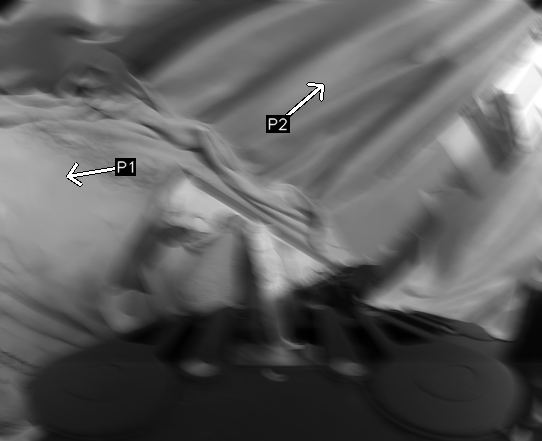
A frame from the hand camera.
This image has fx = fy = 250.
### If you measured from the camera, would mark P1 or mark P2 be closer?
Mark P1 is in front.

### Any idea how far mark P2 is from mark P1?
About 0.426 m, straight-line.

